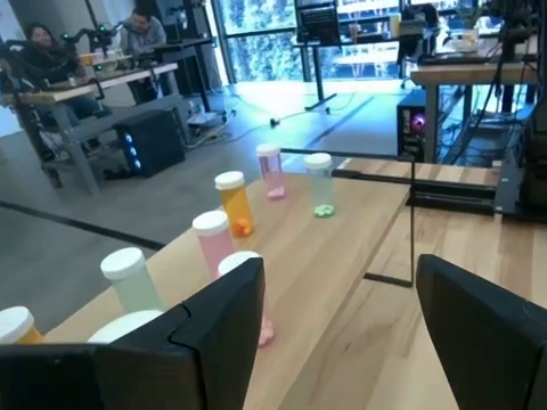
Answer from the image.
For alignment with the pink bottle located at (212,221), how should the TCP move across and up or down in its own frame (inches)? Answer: left by 3.2 / down by 1.9
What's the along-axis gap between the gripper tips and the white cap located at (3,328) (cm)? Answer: 6.7
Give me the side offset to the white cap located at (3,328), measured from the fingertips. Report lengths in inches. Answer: left by 6.9
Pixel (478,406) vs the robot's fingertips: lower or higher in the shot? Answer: lower
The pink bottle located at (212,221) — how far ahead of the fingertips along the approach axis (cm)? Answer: 16.2
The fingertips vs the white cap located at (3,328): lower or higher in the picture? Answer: higher
